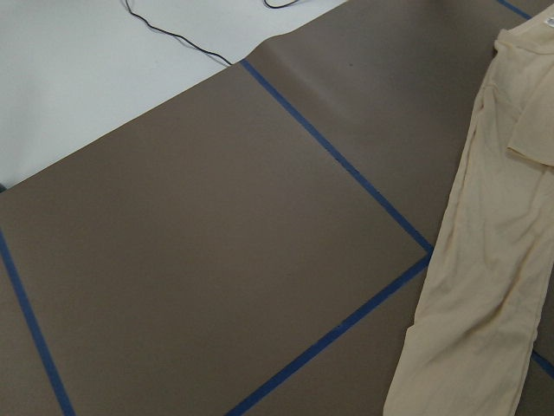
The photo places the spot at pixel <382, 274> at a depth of 44.4 centimeters.
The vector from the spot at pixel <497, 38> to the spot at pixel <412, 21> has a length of 12.6 centimeters.
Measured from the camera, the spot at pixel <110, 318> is 44.1 centimeters away.
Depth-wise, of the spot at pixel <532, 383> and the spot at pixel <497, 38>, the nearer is the spot at pixel <532, 383>.
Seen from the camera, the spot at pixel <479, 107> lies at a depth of 54.0 centimeters.
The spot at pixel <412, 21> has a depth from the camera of 62.7 centimeters.
